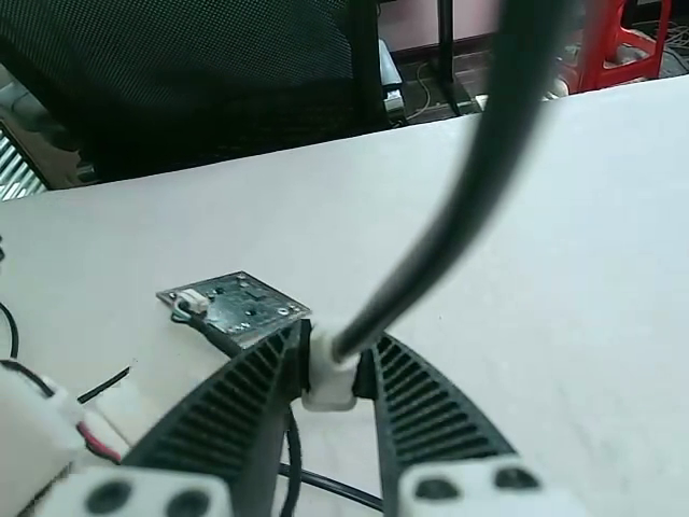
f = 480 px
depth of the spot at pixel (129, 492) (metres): 0.071
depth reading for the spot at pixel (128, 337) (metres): 0.335
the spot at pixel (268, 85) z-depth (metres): 0.626
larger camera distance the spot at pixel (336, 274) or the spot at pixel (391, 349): spot at pixel (336, 274)
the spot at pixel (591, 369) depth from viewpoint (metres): 0.264
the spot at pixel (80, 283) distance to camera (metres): 0.384
